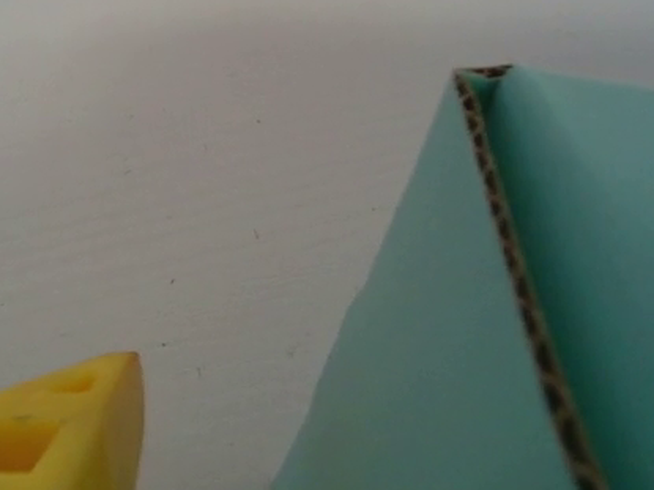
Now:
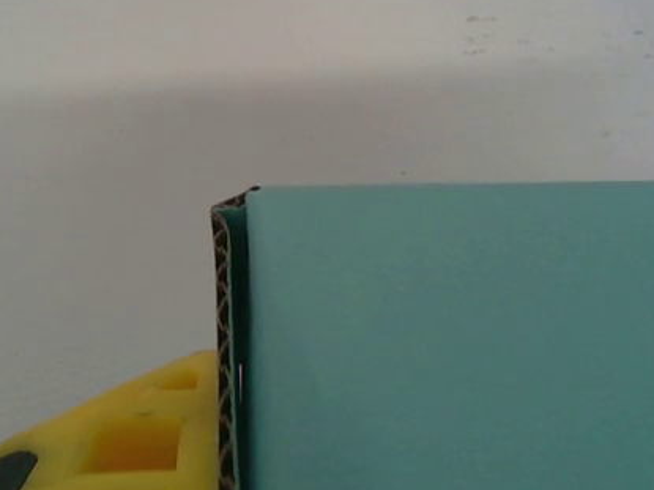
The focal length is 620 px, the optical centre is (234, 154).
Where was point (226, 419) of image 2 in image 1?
on the gripper
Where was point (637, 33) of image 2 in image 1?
out of view
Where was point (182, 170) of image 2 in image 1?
out of view
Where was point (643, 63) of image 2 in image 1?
out of view
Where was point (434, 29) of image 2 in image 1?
out of view
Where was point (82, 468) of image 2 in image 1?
on the gripper
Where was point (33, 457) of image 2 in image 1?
on the gripper
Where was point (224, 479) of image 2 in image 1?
on the gripper
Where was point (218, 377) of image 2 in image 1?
on the gripper
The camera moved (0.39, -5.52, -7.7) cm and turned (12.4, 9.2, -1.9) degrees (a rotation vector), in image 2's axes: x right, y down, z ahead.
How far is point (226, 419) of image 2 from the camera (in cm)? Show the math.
Same point in image 1: it moves with the camera, so can't triangulate
Estimated depth ≈ 6.9 cm
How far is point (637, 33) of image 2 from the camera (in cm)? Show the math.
Same point in image 1: out of view, so can't triangulate
Estimated depth ≈ 40.2 cm
